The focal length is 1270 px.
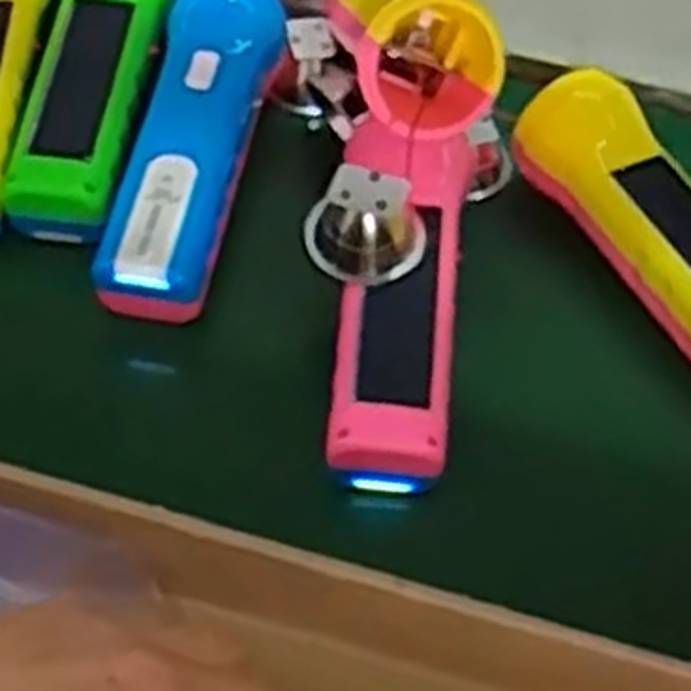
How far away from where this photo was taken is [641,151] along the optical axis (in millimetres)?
524

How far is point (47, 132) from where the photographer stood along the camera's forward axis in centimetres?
52.5

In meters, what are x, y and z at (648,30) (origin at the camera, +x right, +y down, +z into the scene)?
(0.145, -0.149, 0.633)

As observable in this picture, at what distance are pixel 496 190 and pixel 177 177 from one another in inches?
5.68

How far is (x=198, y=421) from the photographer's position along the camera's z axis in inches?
20.23

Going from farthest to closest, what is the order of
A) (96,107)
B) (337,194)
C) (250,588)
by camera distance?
1. (96,107)
2. (337,194)
3. (250,588)

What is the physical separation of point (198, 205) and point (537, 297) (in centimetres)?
14.3

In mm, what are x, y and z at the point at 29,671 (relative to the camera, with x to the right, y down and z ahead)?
(-76, 78, 299)

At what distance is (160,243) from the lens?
0.494 m

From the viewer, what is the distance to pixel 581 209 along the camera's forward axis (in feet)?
1.711

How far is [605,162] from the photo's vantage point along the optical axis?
1.697 ft

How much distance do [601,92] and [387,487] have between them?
187 millimetres

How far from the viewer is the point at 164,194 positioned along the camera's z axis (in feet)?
1.663

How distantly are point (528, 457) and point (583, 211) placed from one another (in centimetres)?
10.2

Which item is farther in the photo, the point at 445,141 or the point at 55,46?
the point at 55,46

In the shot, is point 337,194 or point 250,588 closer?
point 250,588

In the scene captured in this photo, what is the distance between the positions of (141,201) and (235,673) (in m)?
0.223

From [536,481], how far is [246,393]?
0.393ft

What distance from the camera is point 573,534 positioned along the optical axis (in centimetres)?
48.2

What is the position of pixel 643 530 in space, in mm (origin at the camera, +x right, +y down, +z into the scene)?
(113, 70, 478)

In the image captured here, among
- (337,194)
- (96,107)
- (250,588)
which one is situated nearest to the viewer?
(250,588)

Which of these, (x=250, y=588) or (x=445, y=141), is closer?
(x=250, y=588)

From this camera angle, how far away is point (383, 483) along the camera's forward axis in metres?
0.458
